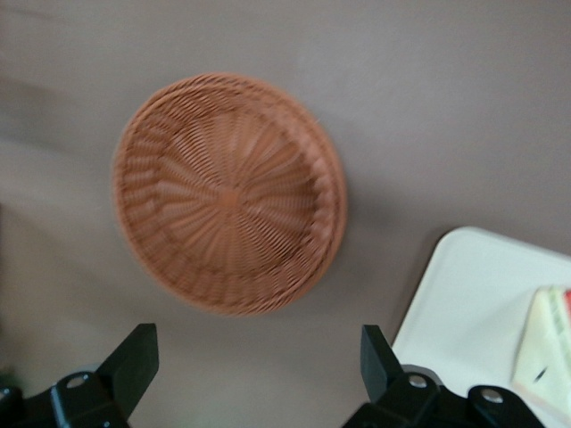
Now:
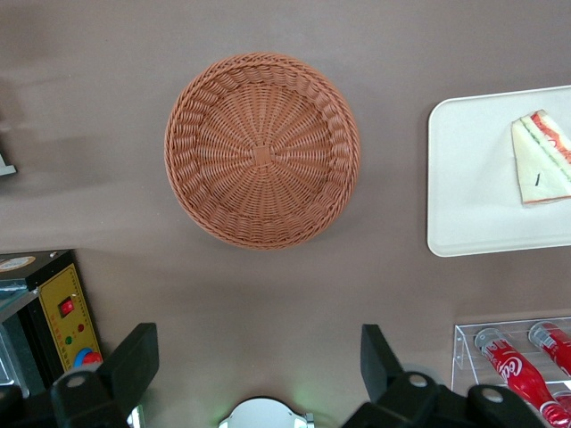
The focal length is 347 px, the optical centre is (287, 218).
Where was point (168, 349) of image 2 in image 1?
[57, 350]
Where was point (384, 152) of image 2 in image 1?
[372, 254]
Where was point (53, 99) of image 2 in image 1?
[31, 35]
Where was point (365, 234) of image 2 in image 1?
[313, 333]
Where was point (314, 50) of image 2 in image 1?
[338, 104]
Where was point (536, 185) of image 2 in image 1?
[537, 377]
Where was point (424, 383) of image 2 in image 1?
on the gripper
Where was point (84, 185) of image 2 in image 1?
[32, 142]
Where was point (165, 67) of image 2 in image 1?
[164, 53]
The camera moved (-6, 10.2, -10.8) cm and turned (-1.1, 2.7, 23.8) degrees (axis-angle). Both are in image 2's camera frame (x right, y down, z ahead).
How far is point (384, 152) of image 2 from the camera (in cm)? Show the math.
Match in image 1: (372, 254)
Lens distortion: small
Without the rotation = (372, 254) rotated by (1.1, -2.7, -23.8) degrees = (361, 214)
Disparity in y = 214 - 152 = 62 px
Pixels from centre = 214 - 218 = -4 px
Depth = (focal length × move down - pixels from centre × move ahead) / disparity = (347 × 10.2 - (-4) × (-10.8)) / 62 = (3539.4 - 43.2) / 62 = 3496.2 / 62 = 56.4 cm
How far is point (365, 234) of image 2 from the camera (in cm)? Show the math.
Match in image 1: (313, 333)
Lens distortion: small
Without the rotation = (313, 333) rotated by (1.1, -2.7, -23.8) degrees = (339, 309)
Disparity in y = 309 - 234 = 75 px
Pixels from centre = 309 - 218 = 91 px
Depth = (focal length × move down - pixels from centre × move ahead) / disparity = (347 × 10.2 - 91 × (-10.8)) / 75 = (3539.4 - (-982.8)) / 75 = 4522.2 / 75 = 60.3 cm
